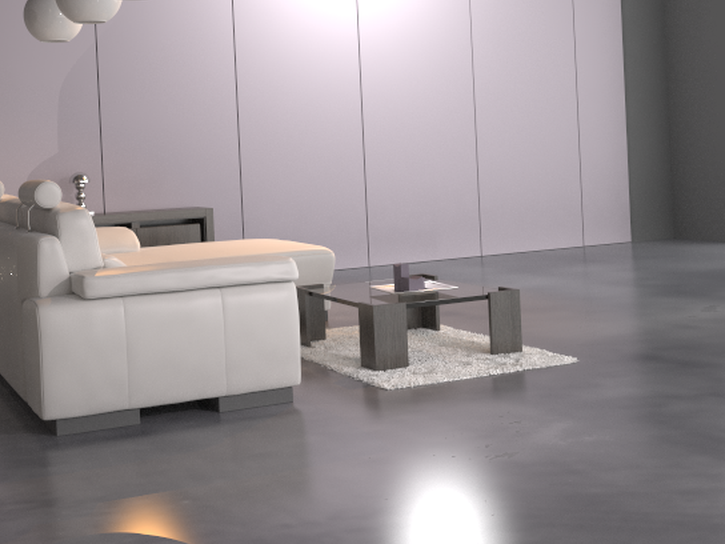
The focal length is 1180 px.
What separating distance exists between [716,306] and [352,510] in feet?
12.1

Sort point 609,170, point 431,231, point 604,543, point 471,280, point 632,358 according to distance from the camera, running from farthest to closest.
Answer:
point 609,170
point 431,231
point 471,280
point 632,358
point 604,543

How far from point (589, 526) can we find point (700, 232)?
7.61 m

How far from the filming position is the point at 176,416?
4.29 metres

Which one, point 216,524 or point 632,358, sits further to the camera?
point 632,358

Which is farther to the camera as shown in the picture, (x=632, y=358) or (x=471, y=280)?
(x=471, y=280)

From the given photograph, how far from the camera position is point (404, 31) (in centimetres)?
911

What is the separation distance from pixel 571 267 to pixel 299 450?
5.04 m

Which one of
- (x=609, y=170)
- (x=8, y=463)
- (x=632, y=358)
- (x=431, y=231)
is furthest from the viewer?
(x=609, y=170)

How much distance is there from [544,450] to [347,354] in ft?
6.18

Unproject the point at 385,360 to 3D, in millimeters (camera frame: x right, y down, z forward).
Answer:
(97, 357, 4865)

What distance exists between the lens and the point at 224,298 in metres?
4.26

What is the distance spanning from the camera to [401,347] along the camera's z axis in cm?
489

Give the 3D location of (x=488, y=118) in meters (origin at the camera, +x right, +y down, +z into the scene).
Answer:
(1.02, -1.25, 9.48)

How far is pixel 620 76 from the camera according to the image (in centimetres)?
999

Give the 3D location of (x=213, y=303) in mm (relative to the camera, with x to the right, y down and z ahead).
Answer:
(-526, 108, 4239)

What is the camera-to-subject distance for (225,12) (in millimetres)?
8509

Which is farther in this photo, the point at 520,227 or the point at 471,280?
the point at 520,227

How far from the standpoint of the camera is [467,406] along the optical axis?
13.8 feet

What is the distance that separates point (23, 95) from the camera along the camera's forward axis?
798cm

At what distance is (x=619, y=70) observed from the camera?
9980 millimetres

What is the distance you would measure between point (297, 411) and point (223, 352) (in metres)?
0.34

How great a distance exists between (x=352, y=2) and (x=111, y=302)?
5329 millimetres
